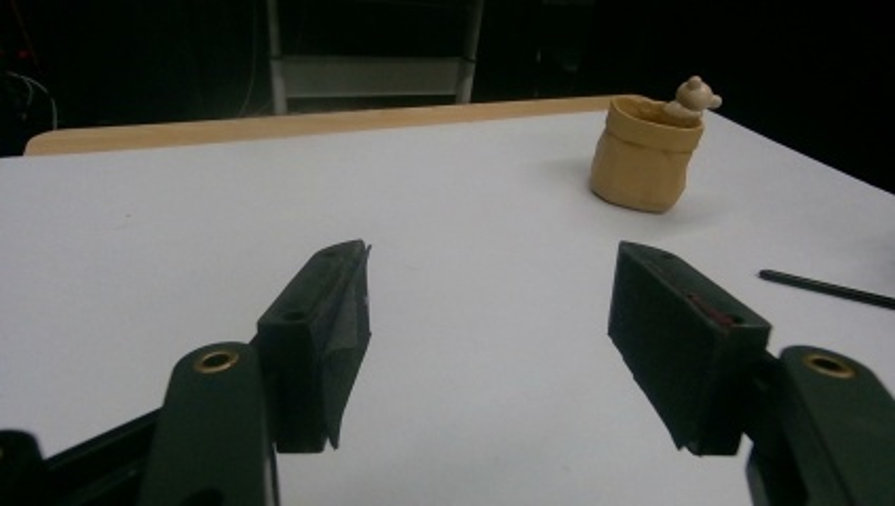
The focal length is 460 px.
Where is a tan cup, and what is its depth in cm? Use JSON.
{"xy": [646, 142], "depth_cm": 36.2}
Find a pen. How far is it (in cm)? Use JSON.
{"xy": [811, 285], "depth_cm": 33.8}
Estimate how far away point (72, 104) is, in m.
1.363
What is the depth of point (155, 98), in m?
1.413
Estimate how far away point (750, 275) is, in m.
0.346
